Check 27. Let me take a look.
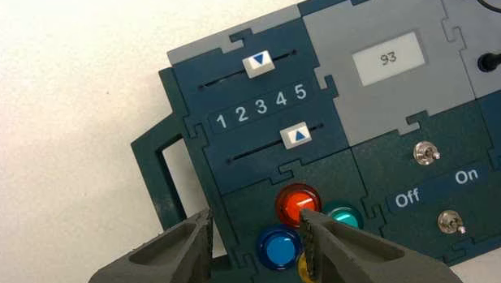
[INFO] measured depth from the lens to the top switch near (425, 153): 25.4 cm
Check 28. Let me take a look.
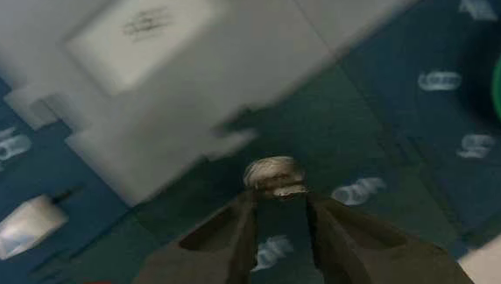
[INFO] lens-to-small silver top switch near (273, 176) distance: 14.8 cm
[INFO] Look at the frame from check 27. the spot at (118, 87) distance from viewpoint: 32.7 cm
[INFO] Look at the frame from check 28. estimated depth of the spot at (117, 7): 13.0 cm
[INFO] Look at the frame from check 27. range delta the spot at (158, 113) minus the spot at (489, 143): 7.1 cm
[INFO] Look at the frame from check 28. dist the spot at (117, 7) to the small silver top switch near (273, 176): 8.2 cm
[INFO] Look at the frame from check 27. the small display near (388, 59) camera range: 25.6 cm
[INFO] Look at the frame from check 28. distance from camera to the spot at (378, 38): 13.6 cm
